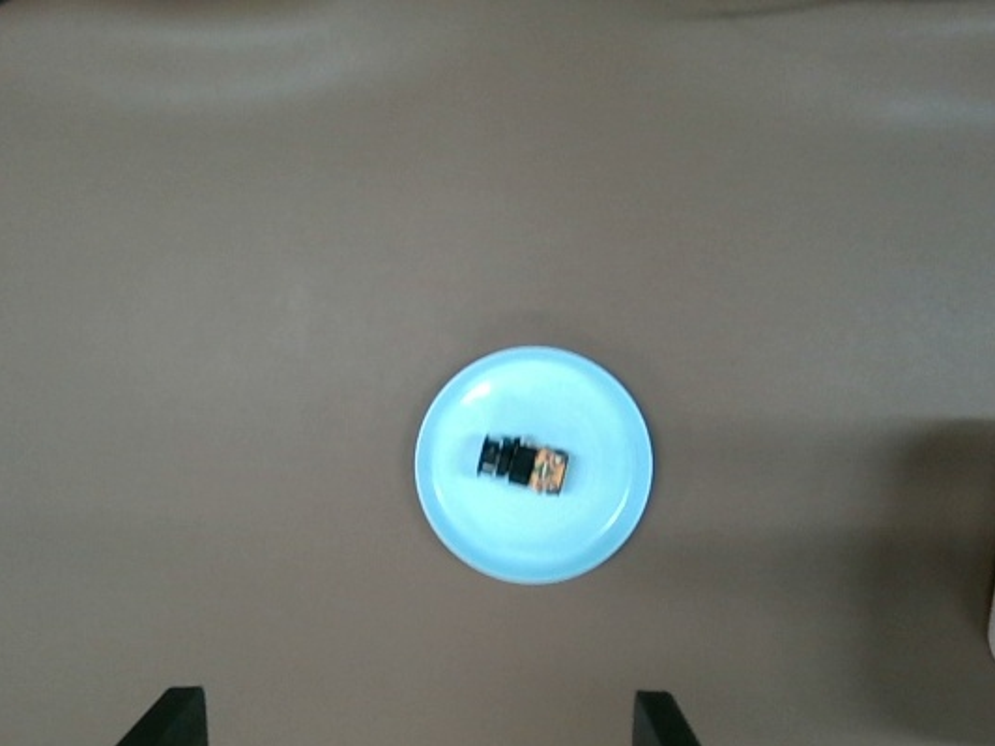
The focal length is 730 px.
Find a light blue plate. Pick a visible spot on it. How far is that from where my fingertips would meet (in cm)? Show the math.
Where the fingertips would meet: pixel (420, 730), depth ≈ 16.4 cm
Light blue plate: pixel (548, 397), depth ≈ 57.7 cm
Ahead = object depth − fingertip depth = 57.7 − 16.4 = 41.3 cm
Right of the fingertips ≈ 7.6 cm
Down from the fingertips ≈ -11.0 cm
Total distance = √(ahead² + right² + down²) = √(41.3² + 7.6² + (-11.0)²) = 43.4 cm
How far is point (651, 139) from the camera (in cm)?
55.8
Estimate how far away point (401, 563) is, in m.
0.610
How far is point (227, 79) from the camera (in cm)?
58.8
